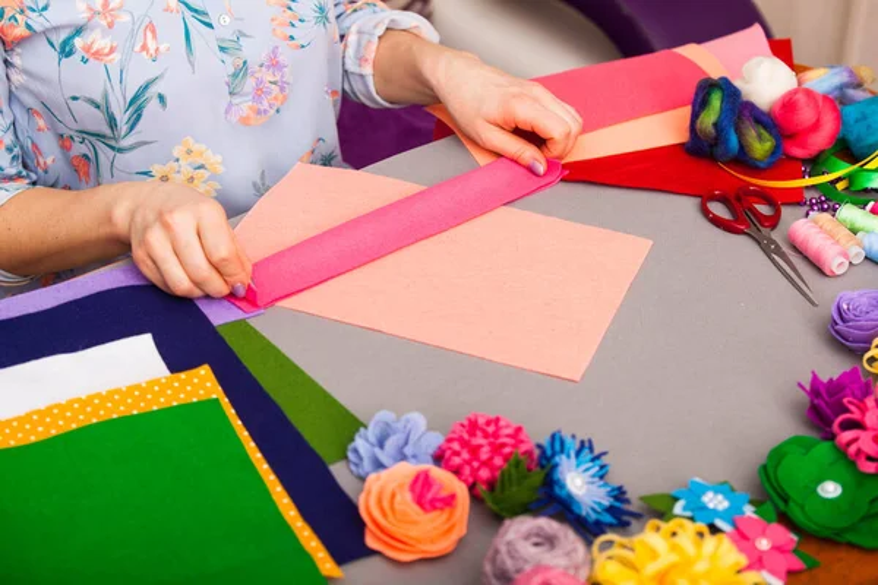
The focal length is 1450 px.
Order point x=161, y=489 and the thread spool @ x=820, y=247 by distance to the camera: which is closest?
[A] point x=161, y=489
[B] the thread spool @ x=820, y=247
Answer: [A]
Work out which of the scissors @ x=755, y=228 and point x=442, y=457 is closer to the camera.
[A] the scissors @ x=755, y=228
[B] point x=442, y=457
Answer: [B]
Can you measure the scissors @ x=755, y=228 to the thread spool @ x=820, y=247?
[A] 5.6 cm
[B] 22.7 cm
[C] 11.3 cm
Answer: [A]
